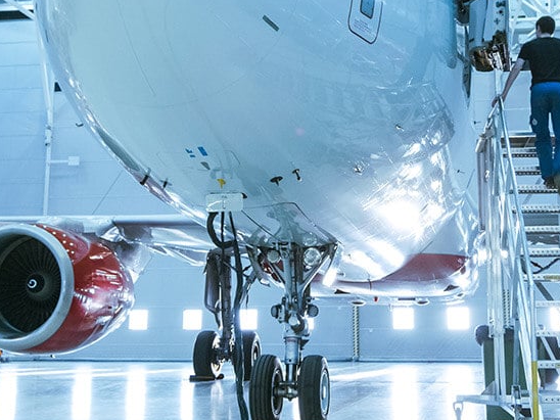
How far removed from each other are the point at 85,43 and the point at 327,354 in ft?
57.5

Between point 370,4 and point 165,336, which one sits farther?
point 165,336

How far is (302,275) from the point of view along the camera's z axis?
612 centimetres

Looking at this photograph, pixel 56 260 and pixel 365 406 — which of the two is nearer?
pixel 56 260

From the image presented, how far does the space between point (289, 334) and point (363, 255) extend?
1096 millimetres

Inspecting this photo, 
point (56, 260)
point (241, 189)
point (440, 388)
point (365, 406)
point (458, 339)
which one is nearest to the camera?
point (241, 189)

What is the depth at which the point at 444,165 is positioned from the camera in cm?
627

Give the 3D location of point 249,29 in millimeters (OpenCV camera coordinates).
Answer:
(-133, -807, 3652)

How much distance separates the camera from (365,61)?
410cm

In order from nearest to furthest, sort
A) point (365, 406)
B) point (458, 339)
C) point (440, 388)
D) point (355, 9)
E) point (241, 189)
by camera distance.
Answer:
point (355, 9), point (241, 189), point (365, 406), point (440, 388), point (458, 339)

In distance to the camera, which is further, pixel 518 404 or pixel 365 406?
pixel 365 406

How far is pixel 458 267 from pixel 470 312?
10.2 m

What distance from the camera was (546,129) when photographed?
581cm

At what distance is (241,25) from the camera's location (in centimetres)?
363

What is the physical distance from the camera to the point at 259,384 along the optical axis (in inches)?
255

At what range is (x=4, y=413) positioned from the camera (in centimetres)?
821

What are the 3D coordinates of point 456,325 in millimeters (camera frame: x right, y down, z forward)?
(4225, 2751, 19774)

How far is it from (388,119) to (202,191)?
45.1 inches

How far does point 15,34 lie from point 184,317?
30.2ft

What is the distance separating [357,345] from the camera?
20.4 m

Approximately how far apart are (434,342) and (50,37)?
17003mm

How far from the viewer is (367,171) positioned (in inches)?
193

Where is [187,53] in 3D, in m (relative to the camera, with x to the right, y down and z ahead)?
(-0.41, -0.70, 3.69)
